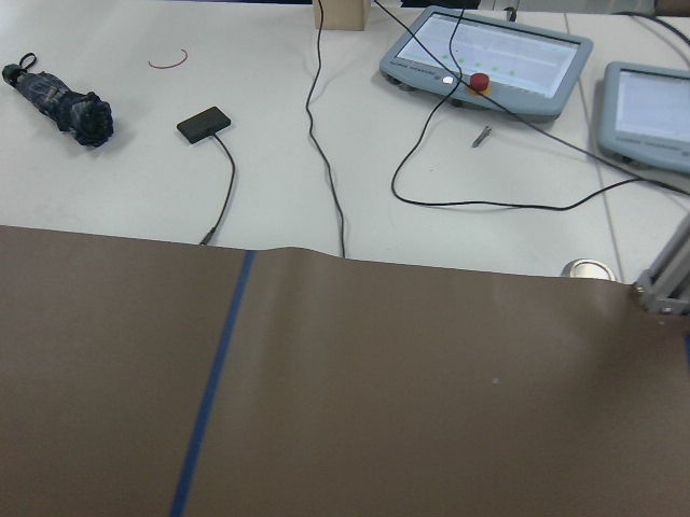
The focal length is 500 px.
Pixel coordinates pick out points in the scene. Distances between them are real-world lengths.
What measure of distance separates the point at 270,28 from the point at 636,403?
2.897 ft

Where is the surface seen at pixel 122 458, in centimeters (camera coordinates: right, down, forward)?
(-17.8, 15.8, 39.9)

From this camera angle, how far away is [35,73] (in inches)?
35.97

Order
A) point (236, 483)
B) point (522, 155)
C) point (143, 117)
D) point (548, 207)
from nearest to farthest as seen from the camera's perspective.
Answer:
point (236, 483), point (548, 207), point (522, 155), point (143, 117)

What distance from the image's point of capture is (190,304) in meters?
0.480

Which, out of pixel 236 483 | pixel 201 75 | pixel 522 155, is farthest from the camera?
pixel 201 75

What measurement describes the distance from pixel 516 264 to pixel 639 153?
242 millimetres

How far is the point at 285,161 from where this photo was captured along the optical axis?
74.5 cm

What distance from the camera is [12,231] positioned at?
0.549m

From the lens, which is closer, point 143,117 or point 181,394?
point 181,394

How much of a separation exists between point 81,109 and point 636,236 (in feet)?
2.604

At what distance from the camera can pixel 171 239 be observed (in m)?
0.665

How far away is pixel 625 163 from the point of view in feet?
2.287

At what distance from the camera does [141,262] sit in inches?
20.18

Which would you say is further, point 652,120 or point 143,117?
point 143,117

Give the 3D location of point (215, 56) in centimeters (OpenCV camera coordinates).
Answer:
(-23.9, -37.5, 91.8)

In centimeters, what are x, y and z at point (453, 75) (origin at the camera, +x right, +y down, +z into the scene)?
(17.0, -29.1, 78.9)

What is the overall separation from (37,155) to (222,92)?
1.012ft

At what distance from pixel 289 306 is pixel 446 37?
619 millimetres

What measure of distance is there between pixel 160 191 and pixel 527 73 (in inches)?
23.19

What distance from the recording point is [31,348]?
1.515 feet

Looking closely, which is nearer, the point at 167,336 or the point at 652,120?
the point at 167,336

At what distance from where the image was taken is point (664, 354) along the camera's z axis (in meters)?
0.421
